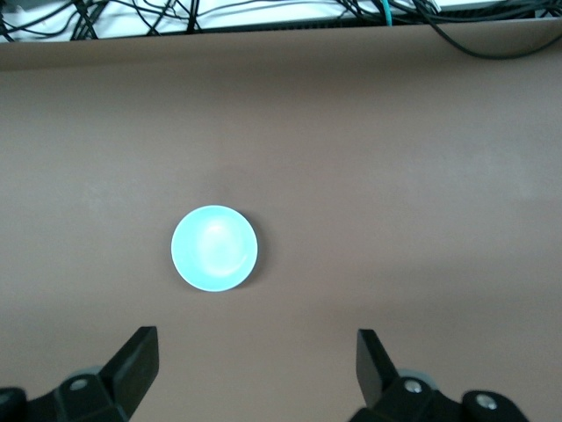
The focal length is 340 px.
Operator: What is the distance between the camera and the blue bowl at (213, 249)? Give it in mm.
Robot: 517 mm
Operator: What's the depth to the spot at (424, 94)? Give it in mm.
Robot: 533 mm
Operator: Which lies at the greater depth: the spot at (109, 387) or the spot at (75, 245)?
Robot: The spot at (75, 245)
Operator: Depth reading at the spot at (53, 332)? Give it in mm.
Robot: 510 mm
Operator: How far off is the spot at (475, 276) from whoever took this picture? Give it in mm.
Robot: 527 mm
